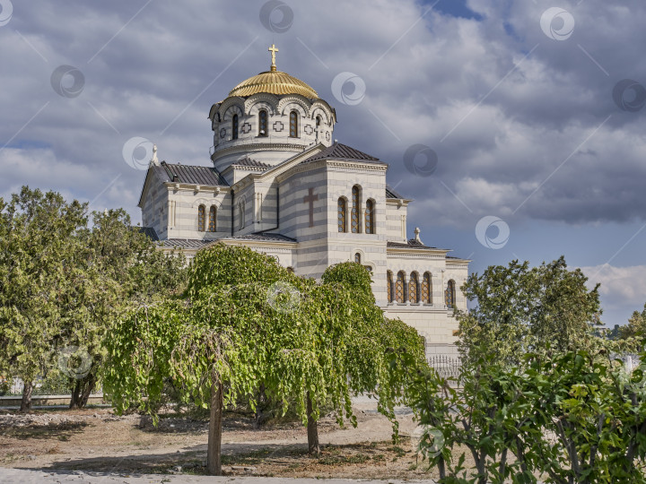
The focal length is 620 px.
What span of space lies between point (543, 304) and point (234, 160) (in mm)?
26934

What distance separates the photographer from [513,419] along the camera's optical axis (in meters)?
6.19

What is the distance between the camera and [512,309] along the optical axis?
868 inches

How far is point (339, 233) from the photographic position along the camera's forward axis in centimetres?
3464

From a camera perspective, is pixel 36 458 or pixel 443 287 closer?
pixel 36 458

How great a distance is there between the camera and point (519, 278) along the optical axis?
2217 centimetres

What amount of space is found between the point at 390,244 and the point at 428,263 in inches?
106

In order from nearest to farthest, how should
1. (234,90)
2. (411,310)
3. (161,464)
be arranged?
(161,464) < (411,310) < (234,90)

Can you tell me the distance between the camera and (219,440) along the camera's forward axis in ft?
39.1

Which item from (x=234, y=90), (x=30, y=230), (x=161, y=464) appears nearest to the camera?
(x=161, y=464)

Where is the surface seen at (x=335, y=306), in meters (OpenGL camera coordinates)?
(0.25, -1.34, -12.83)

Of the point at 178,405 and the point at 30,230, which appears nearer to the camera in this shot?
the point at 30,230

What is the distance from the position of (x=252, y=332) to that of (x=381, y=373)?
10.1 ft

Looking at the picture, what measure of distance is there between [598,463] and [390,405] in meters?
6.64

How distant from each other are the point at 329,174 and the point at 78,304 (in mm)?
19374

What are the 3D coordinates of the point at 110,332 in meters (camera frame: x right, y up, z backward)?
(-3.66, -1.57, -10.85)

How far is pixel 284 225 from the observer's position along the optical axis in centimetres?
3749

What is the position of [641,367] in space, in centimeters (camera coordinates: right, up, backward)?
(296, -116, -574)

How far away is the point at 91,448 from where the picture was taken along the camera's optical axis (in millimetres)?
16477

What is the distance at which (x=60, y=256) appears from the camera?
55.7ft

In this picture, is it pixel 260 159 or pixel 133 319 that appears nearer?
pixel 133 319

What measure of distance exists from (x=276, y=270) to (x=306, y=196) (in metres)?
22.8

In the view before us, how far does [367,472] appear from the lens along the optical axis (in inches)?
477
